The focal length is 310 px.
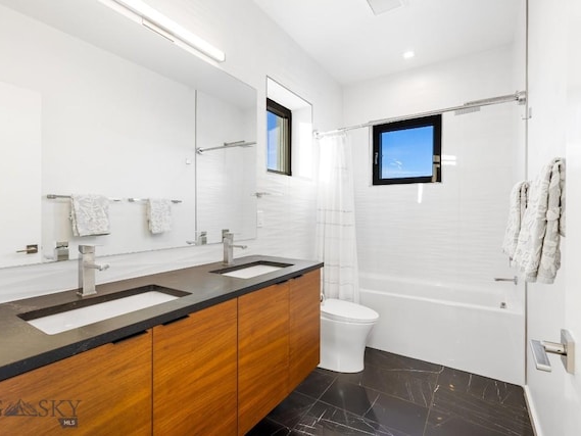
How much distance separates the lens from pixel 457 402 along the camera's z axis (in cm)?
199

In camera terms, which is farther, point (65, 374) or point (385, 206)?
point (385, 206)

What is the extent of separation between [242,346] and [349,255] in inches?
65.7

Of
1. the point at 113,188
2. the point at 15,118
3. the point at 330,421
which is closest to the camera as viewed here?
the point at 15,118

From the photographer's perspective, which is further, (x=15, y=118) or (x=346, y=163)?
(x=346, y=163)

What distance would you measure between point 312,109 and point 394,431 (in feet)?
8.12

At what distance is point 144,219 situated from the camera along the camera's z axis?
4.86 ft

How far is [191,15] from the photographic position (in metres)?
1.66

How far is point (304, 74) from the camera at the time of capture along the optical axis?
2.70 metres

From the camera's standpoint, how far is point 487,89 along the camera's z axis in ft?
8.86

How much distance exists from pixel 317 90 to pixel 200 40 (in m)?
1.46

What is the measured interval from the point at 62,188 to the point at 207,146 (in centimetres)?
84

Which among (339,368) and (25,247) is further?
(339,368)

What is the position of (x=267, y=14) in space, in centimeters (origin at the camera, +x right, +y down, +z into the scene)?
(-17, -147, 223)

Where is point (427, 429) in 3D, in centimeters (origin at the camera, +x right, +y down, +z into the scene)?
(76, 118, 173)

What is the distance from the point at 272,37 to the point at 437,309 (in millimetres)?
2521

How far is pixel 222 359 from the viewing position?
3.92ft

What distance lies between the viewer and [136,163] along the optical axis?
57.1 inches

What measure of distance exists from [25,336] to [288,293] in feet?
3.63

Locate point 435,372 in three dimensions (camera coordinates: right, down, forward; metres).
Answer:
(1.11, 1.19, 2.39)

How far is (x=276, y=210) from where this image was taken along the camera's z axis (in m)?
2.42

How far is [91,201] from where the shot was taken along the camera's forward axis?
1263 mm

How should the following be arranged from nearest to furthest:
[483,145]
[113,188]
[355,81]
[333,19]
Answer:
[113,188] → [333,19] → [483,145] → [355,81]
